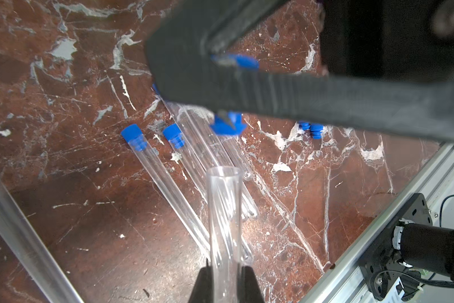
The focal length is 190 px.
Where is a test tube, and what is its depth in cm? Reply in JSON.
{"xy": [133, 135], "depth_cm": 16.6}
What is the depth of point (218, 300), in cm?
8.6
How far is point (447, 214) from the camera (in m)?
0.406
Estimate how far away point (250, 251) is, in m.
0.219
